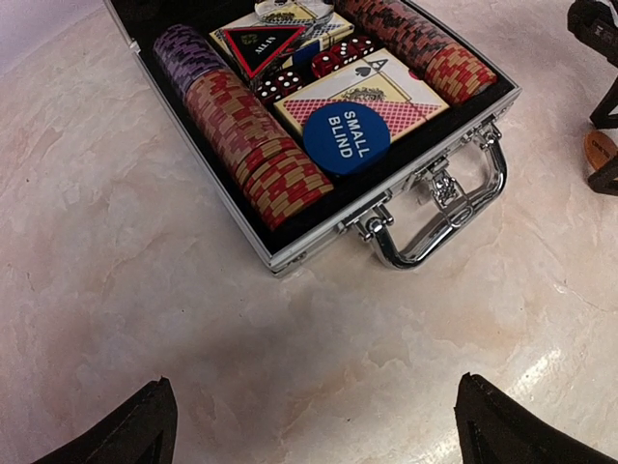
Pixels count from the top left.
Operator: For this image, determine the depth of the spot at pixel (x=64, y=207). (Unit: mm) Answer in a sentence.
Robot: From where the picture was taken, the spot at pixel (x=64, y=207) is about 209 mm away.
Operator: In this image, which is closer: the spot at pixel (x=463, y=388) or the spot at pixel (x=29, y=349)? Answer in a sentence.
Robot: Measured from the camera, the closer of the spot at pixel (x=463, y=388) and the spot at pixel (x=29, y=349) is the spot at pixel (x=463, y=388).
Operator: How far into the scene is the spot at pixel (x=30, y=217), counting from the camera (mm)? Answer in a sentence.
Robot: The scene depth at the spot at pixel (x=30, y=217) is 208 mm.
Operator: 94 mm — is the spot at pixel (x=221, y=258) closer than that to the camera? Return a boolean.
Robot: false
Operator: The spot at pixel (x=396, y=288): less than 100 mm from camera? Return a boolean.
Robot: false
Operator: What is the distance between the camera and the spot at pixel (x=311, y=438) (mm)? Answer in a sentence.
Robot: From the viewpoint of this photo, the spot at pixel (x=311, y=438) is 158 mm away.
